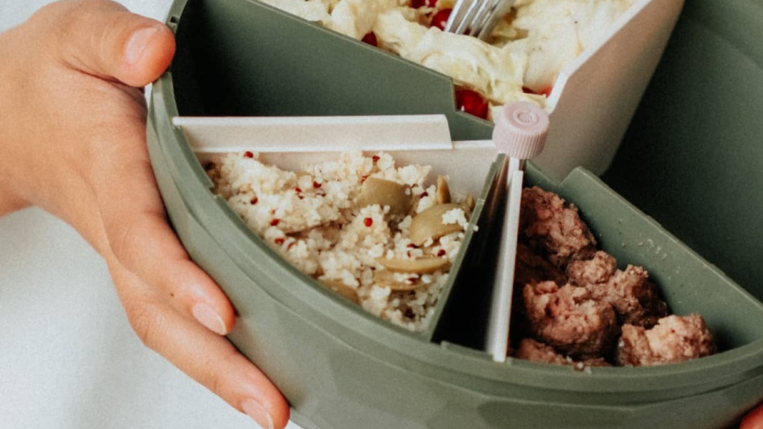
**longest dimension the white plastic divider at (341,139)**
Approximately 10.9 cm.

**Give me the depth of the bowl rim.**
Roughly 44.8 cm from the viewpoint.

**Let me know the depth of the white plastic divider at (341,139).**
Around 53.4 cm.

